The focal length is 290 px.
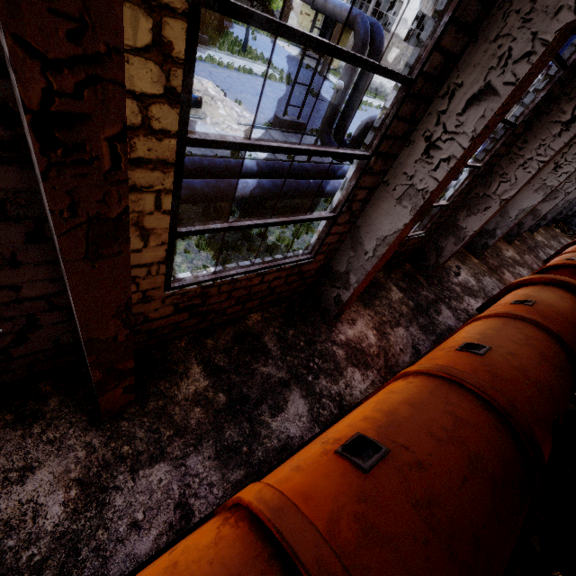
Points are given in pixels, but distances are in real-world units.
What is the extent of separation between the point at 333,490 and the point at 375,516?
0.37 m

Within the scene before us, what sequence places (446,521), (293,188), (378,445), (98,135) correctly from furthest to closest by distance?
(293,188) → (378,445) → (446,521) → (98,135)

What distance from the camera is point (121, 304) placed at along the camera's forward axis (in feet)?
8.02

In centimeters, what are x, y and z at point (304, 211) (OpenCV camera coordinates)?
(56, -260, 972)

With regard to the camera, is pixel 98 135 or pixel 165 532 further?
pixel 165 532

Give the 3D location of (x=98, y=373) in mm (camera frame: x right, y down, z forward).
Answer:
(-1989, 893, 3023)

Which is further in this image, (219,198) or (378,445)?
(219,198)

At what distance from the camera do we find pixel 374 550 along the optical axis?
7.12 ft

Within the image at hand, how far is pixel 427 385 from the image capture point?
12.8ft

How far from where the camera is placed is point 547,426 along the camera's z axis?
3908 millimetres

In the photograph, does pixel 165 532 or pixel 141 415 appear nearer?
pixel 165 532

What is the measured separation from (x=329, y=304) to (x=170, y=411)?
148 inches

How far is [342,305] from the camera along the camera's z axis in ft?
20.4

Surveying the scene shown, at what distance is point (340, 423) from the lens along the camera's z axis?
147 inches

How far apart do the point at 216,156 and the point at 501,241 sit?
14.2 metres

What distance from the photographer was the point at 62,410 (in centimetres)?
379

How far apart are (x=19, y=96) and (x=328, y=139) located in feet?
43.4

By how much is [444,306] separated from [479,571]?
7.39m

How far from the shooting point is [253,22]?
2.17 meters

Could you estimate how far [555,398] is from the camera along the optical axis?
4.31m

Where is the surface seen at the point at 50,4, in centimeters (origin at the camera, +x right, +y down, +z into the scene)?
(-87, -105, 106)

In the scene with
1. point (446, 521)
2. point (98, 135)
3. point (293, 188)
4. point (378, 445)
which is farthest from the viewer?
point (293, 188)

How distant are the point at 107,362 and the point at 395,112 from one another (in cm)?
456
